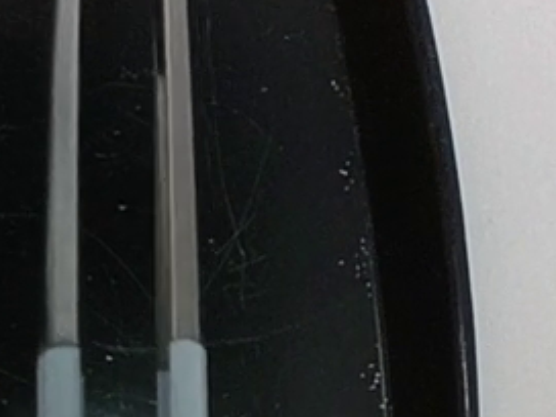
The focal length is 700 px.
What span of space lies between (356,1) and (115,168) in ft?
0.25

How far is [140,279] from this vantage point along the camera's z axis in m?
0.17

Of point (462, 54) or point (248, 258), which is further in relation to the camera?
point (462, 54)

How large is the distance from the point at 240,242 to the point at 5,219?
5.9 cm

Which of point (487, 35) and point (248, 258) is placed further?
point (487, 35)

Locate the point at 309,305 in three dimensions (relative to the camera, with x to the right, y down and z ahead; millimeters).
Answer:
(8, 25, 184)

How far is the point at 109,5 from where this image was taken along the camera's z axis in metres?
0.17

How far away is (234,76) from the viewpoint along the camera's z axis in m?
0.18

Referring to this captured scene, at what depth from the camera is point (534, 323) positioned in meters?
0.21

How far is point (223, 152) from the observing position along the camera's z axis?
0.18 meters

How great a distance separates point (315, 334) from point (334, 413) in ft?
0.08

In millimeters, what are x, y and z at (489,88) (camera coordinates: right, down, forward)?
(64, -36, 204)

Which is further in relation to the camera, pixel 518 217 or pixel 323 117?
pixel 518 217

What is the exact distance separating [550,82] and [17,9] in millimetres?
158

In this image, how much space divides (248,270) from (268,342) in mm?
20

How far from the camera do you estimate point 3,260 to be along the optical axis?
15.8 centimetres

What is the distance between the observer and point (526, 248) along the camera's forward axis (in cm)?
20.8

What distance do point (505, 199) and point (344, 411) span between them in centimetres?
7.9

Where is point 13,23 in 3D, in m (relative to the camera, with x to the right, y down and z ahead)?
(-0.063, -0.047, 0.159)

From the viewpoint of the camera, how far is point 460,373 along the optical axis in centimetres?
17.5

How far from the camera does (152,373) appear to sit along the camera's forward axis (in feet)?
0.56
